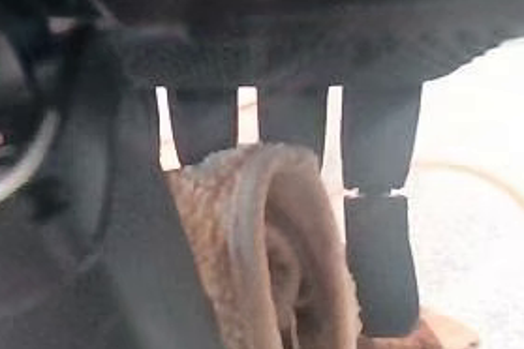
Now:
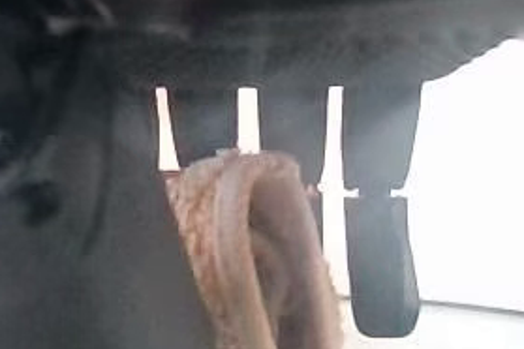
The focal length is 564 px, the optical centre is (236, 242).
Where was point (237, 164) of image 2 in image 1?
moved
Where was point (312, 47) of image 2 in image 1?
on the gripper
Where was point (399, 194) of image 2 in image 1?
on the gripper
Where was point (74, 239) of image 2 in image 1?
on the gripper
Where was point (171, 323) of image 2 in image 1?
on the gripper
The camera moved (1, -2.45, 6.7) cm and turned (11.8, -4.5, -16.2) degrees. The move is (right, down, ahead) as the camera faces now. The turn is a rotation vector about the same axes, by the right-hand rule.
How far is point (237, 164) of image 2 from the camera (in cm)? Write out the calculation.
Same point in image 1: it moved, so can't triangulate
Depth ≈ 8.0 cm
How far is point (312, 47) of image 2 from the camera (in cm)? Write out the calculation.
Same point in image 1: it moves with the camera, so can't triangulate
Depth ≈ 6.1 cm
